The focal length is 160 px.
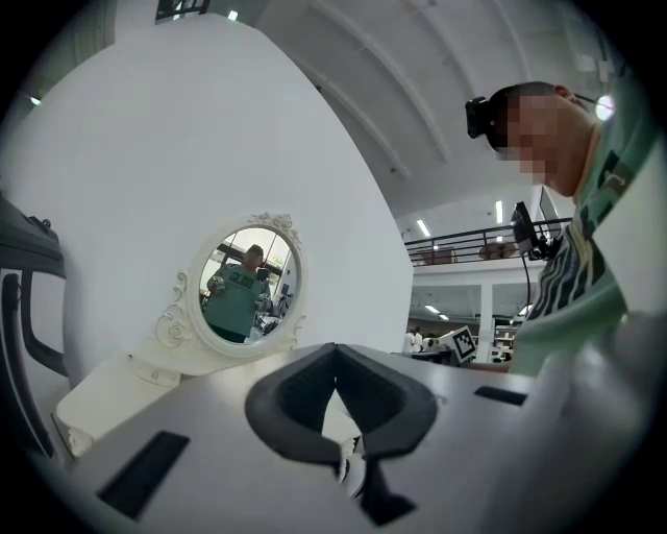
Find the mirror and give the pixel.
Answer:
(250,288)

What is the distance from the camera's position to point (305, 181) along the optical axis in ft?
2.993

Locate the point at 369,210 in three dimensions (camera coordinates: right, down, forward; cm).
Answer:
(33.2, -52.4, 136.7)

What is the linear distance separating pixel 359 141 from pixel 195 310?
574.7cm

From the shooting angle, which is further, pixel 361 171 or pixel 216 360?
pixel 361 171

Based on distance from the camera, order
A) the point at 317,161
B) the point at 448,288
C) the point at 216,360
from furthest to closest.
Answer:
the point at 448,288 > the point at 317,161 > the point at 216,360

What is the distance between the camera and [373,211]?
4.627ft

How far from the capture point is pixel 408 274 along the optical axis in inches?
71.68

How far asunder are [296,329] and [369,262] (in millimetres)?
786

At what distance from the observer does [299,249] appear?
2.729 feet

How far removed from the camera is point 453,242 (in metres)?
3.470

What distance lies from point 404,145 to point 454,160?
1608 mm

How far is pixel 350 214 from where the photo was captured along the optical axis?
1171 millimetres

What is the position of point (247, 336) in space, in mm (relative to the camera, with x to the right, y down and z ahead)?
(-405, 327, 659)

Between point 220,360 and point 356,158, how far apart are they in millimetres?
1825

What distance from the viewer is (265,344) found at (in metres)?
0.674

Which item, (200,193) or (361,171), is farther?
(361,171)

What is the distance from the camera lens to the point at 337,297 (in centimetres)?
100.1
